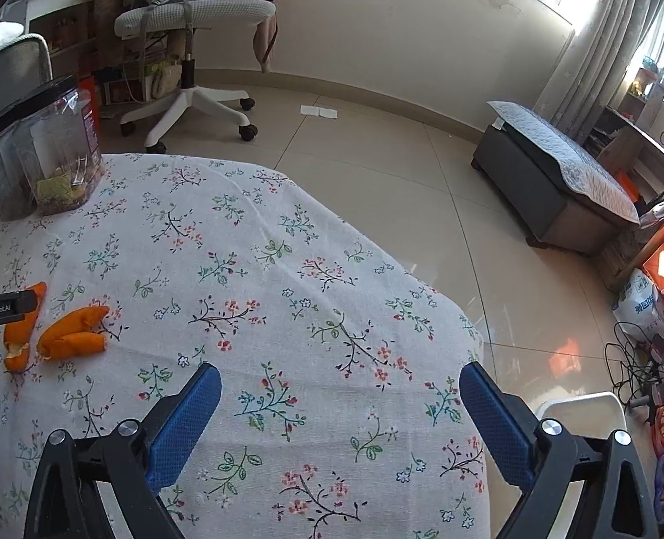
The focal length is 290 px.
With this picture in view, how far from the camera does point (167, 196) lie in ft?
0.946

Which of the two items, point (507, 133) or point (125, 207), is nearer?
point (125, 207)

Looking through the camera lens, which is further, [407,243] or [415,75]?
[415,75]

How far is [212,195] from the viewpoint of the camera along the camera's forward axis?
0.301m

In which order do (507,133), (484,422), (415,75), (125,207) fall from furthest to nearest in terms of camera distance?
(415,75) > (507,133) > (125,207) > (484,422)

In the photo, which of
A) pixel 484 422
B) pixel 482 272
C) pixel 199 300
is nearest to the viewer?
pixel 484 422

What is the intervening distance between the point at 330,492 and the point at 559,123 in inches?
66.98

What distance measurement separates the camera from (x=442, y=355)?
22.2cm

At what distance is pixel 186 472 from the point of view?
0.134m

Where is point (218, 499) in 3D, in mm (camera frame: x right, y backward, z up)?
(-71, -127, -137)

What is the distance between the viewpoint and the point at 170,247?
0.245m

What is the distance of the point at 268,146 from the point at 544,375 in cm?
105.2

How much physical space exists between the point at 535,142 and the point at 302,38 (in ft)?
3.984

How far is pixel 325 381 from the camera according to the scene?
0.194 m

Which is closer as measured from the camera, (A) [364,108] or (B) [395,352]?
(B) [395,352]

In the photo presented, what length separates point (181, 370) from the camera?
0.179 meters

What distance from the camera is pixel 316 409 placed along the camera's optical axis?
179 mm

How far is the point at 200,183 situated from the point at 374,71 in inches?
55.41

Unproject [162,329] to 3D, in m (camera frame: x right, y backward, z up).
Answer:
(-0.130, -0.195, -0.044)

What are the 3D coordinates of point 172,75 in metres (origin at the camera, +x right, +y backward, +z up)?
(-0.839, -1.125, 1.032)

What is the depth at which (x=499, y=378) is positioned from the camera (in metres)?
0.519

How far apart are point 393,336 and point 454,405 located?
7.5 cm

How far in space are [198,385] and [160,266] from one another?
0.179 meters
